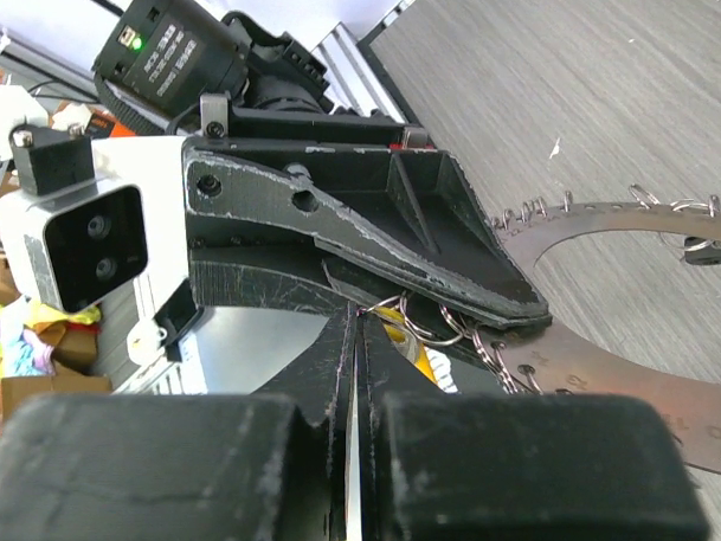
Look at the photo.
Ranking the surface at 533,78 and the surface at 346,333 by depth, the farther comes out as the surface at 533,78.
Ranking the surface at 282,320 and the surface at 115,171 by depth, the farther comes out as the surface at 282,320.
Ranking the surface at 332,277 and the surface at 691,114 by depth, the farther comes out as the surface at 691,114.
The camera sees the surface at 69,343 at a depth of 231.6 cm.
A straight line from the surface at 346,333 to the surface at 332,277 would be 4.8 cm long.
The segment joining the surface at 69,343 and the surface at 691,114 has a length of 264.2 cm.
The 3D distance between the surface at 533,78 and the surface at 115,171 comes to 47.0 cm.
